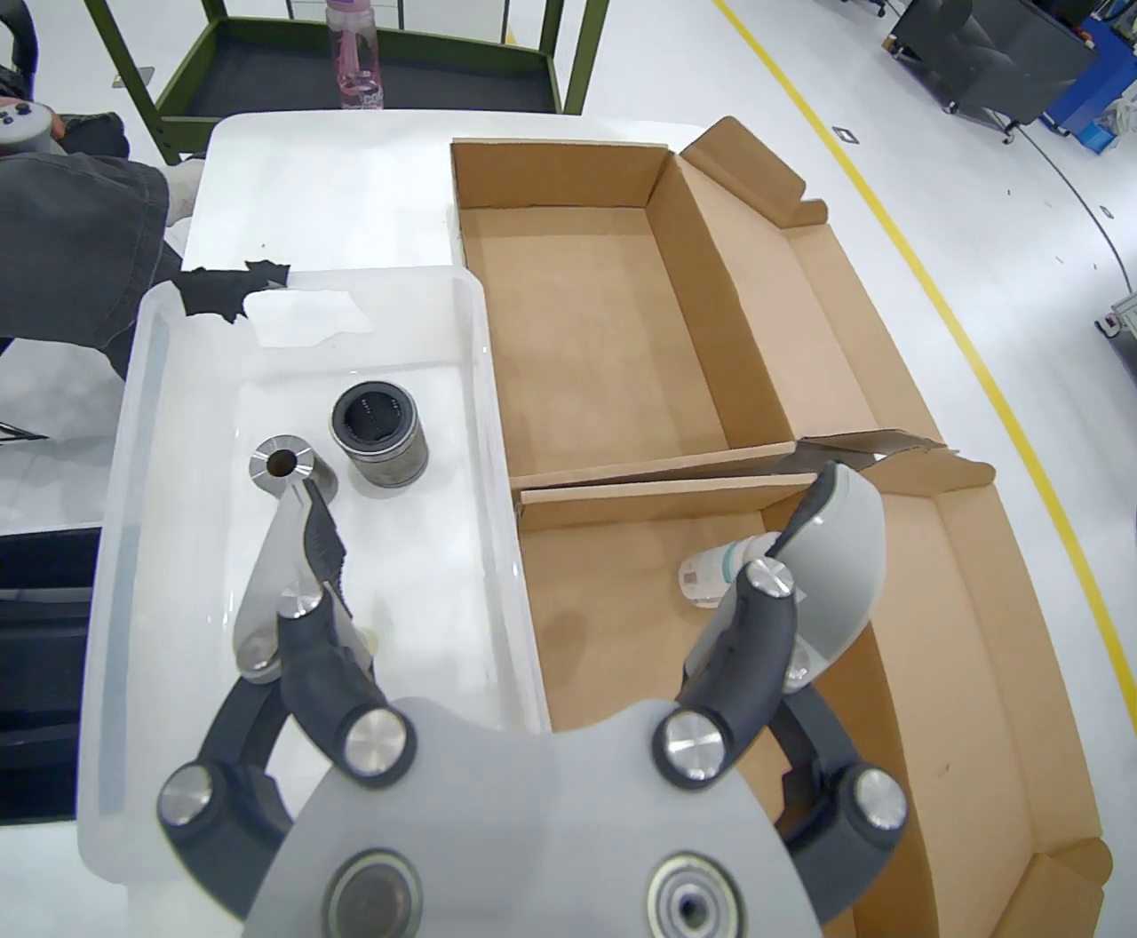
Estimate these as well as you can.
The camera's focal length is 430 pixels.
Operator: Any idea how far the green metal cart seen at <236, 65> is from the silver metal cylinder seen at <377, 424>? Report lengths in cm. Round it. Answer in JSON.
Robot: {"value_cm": 96}
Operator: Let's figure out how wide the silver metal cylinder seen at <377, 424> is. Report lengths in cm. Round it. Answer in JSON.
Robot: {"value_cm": 5}
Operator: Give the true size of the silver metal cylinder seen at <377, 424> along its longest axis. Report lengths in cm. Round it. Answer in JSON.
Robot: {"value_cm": 7}
